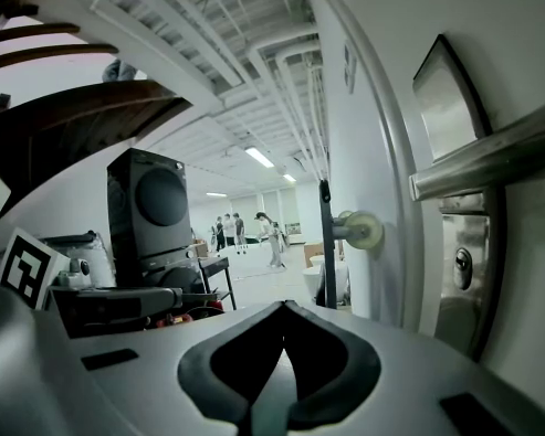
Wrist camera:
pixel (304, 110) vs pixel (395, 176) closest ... pixel (395, 176)
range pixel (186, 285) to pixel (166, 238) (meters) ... 0.44
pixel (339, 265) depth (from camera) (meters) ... 2.19
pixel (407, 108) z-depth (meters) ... 0.15
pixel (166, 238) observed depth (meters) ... 1.25
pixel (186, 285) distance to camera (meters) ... 1.34
